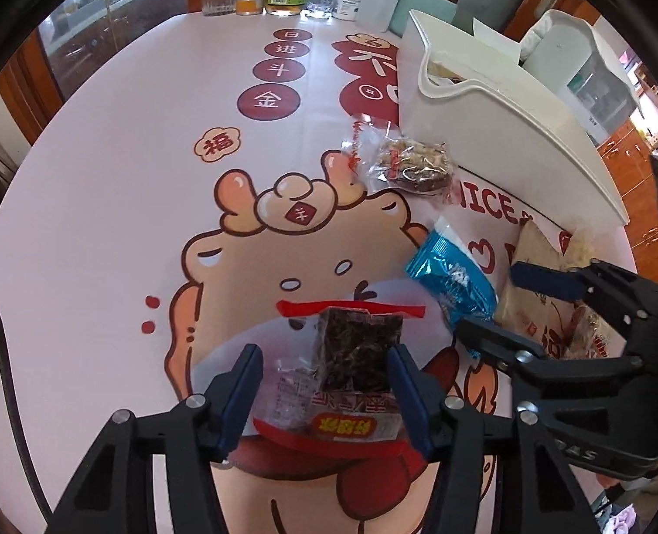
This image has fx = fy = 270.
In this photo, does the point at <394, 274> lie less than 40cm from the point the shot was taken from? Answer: Yes
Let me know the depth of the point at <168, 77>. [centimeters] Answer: I'd say 19.7cm.
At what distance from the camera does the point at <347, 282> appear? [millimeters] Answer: Approximately 150mm.
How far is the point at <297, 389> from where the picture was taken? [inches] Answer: About 4.2in from the camera.
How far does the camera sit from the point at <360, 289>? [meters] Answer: Looks like 0.150m.
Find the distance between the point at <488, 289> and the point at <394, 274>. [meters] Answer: It comes to 0.059m.
